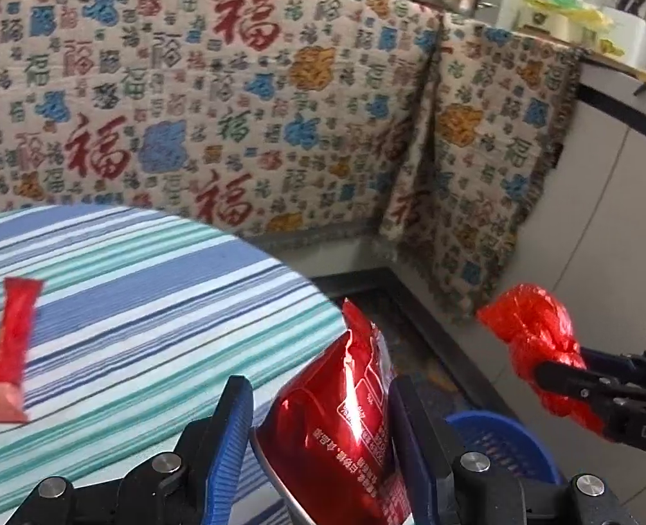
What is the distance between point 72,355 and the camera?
312 millimetres

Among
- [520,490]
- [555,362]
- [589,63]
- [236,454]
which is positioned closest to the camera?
[520,490]

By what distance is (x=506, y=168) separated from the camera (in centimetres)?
76.4

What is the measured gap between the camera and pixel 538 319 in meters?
0.20

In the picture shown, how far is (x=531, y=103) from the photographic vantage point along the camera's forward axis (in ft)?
2.27

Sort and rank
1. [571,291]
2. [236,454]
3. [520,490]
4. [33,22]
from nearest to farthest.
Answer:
[520,490] → [236,454] → [33,22] → [571,291]

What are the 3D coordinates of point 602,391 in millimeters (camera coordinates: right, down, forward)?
(139, 62, 153)

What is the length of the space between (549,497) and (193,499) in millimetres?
73

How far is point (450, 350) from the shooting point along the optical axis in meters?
1.05

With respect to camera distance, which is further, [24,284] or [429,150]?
[429,150]

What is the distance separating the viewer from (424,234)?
1.03m

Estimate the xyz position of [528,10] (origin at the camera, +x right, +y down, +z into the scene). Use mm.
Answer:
(657, -820, 958)

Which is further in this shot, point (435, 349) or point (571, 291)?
point (435, 349)

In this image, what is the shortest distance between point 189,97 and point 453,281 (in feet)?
2.40

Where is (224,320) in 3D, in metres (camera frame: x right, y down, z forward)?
(-0.103, 0.060, 0.402)

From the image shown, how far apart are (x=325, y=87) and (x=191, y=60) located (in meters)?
0.29

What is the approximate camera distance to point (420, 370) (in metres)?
1.07

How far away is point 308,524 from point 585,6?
1.36m

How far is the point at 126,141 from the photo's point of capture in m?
0.67

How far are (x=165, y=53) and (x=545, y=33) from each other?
104.9cm

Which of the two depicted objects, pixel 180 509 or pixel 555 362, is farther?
pixel 555 362

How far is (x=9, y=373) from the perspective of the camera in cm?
24.0

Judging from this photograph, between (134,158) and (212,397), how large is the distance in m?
0.56
